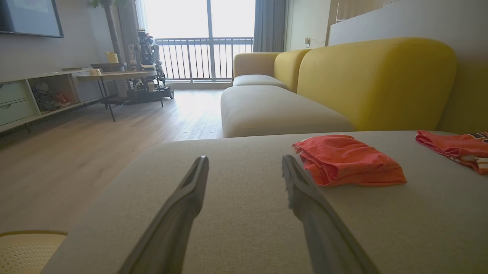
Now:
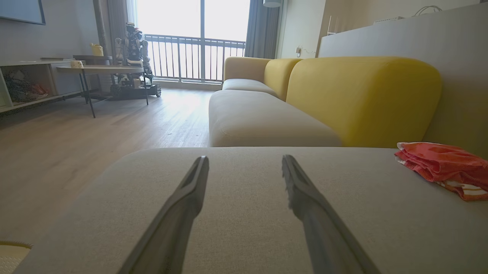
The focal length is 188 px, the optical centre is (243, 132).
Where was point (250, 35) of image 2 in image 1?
[258, 31]
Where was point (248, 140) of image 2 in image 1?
[260, 131]
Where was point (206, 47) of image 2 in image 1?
[215, 46]
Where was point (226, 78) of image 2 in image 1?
[236, 75]
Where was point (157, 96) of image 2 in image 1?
[170, 97]
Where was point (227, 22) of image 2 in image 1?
[234, 19]
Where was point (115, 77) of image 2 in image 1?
[131, 82]
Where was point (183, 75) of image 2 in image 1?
[194, 76]
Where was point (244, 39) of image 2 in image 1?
[252, 35]
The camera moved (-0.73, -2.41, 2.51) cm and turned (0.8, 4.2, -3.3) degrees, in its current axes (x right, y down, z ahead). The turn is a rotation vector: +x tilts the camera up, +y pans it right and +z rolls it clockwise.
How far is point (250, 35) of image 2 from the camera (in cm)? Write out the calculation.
Same point in image 1: (258, 31)
Lens distortion: small
Corrected for the turn = (258, 31) rotated by (-0.8, -4.2, 3.3) degrees = (250, 35)
Disparity in x = 250 - 250 = 0 px, too small to triangulate
Depth ≈ 365.6 cm
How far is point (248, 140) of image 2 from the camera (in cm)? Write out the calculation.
Same point in image 1: (260, 131)
Lens distortion: small
Corrected for the turn = (260, 131) rotated by (-0.8, -4.2, 3.3) degrees = (246, 134)
Disparity in y = 134 - 140 = -6 px, too small to triangulate
Depth ≈ 75.6 cm
